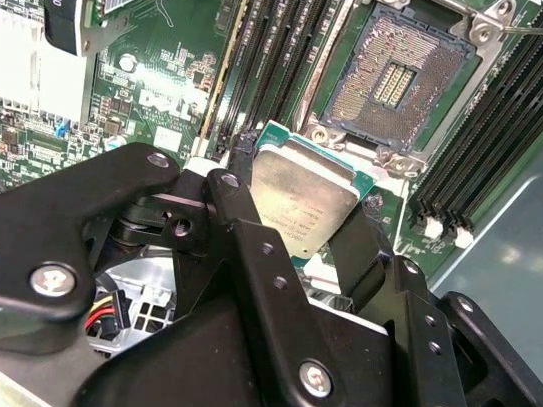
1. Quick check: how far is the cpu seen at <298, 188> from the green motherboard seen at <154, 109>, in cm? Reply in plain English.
~10 centimeters
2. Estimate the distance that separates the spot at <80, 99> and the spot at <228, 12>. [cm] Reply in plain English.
Roughly 8 centimeters in a straight line.
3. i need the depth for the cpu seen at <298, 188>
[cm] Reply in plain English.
Estimated at 15 centimeters.
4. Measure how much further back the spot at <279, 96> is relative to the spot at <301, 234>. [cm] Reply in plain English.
3 centimeters behind.
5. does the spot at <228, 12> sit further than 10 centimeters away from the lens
yes
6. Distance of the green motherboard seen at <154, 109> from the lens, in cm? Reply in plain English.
Around 20 centimeters.
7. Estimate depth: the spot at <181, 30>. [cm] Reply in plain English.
I'd say 18 centimeters.
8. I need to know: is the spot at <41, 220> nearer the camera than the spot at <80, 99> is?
yes
